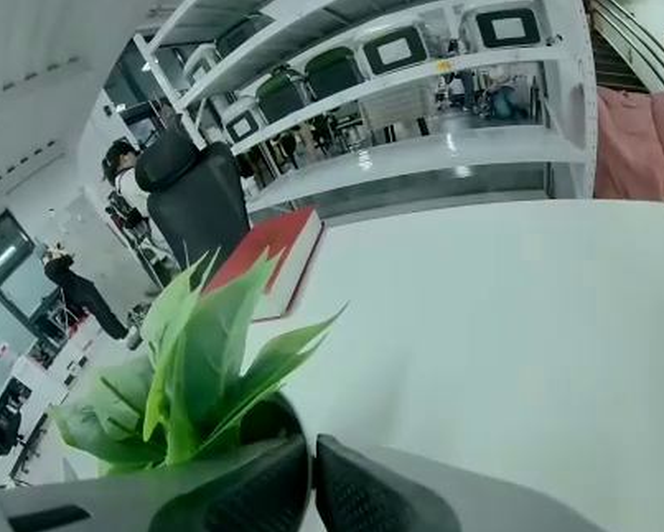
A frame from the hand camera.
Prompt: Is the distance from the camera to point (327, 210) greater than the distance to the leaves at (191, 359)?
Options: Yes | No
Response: Yes

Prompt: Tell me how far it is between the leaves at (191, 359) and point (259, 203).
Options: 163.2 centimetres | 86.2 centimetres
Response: 163.2 centimetres

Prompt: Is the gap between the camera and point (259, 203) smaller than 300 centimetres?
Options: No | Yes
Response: Yes

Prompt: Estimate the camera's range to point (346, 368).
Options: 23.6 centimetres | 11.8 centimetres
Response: 23.6 centimetres

